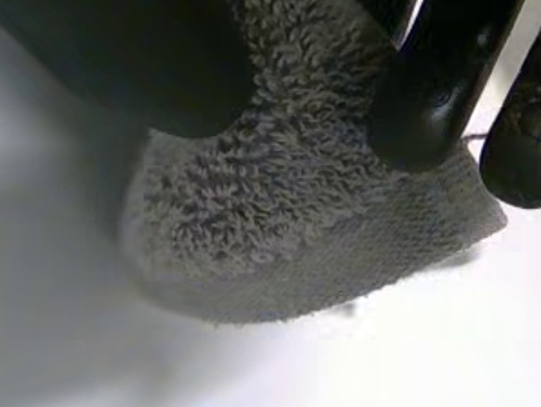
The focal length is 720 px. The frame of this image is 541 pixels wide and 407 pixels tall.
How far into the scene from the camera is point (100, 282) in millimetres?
250

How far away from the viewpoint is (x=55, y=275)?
238mm

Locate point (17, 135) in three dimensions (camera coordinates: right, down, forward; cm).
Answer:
(-8.4, -2.3, 24.2)

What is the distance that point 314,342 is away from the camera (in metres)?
0.319

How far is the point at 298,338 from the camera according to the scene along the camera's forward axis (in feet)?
1.026

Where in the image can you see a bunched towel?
(284,197)

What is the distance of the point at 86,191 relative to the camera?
0.832 feet

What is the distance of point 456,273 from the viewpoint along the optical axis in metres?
0.432

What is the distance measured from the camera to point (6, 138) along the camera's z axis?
9.43 inches

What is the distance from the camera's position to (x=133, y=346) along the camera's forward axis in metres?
0.252

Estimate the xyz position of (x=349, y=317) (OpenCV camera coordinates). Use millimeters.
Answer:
(38, 54, 342)

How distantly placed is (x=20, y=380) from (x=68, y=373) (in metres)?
0.016
